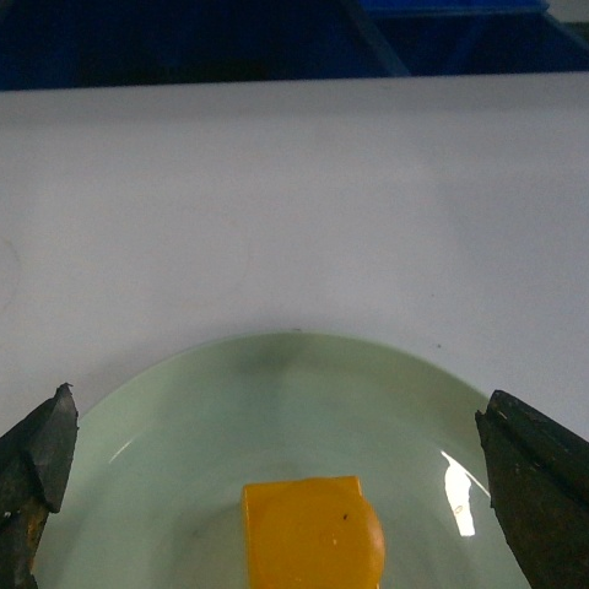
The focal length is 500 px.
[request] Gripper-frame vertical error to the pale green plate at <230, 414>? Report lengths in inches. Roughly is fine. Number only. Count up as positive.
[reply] -2
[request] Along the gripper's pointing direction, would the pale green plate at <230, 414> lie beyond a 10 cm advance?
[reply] No.
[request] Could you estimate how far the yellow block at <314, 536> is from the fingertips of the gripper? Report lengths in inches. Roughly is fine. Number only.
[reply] 1
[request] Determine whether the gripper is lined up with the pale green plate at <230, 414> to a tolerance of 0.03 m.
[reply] No.
